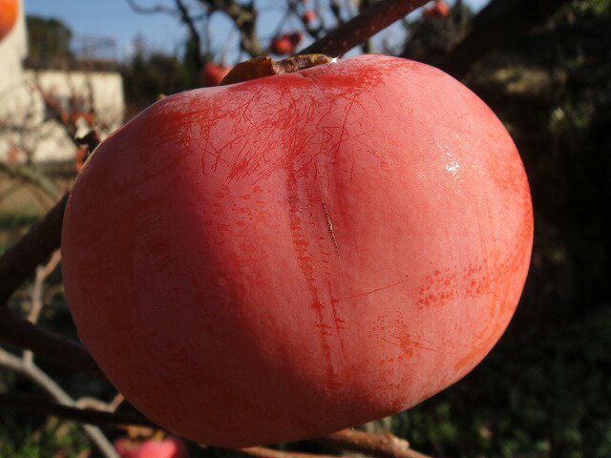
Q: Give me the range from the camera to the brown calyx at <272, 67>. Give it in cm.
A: 19 cm
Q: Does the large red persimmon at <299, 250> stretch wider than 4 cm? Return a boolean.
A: true
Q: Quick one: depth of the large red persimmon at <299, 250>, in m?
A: 0.16 m
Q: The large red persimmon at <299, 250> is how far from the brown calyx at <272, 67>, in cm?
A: 4 cm
